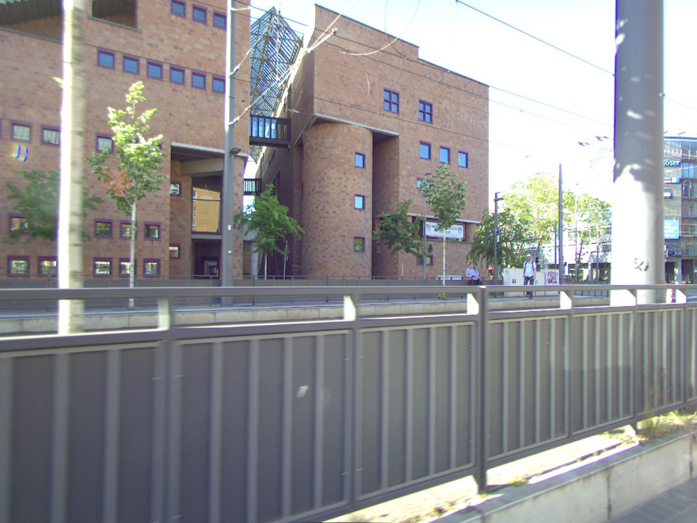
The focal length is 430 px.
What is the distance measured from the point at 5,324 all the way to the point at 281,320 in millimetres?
5994

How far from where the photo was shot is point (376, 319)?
39.5 feet

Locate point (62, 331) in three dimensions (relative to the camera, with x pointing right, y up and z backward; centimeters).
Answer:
(-614, -144, -913)

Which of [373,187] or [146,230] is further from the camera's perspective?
[373,187]

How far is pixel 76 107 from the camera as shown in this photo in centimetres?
231

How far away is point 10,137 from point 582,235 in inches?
2990

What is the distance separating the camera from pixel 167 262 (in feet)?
80.6

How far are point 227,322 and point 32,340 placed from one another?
4.10 metres

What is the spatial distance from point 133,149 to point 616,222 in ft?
36.2

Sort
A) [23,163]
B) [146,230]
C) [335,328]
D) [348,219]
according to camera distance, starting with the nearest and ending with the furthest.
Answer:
[335,328]
[23,163]
[146,230]
[348,219]

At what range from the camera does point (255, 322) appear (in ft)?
36.1

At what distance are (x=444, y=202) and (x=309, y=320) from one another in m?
9.21

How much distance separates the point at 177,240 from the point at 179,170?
448 centimetres

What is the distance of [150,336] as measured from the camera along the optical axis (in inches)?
315

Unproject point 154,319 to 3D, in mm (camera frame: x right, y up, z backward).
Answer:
(-4674, -1346, -10284)

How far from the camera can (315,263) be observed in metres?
34.6

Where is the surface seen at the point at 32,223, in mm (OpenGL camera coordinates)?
(-13854, 1612, -18730)

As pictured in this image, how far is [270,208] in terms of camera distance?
24.1m

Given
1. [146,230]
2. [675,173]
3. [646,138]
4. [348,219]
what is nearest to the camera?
[646,138]

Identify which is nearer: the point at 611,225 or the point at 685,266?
the point at 611,225

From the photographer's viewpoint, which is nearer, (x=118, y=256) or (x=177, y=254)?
(x=118, y=256)

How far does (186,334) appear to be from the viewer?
8.01m

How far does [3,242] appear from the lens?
20717 mm
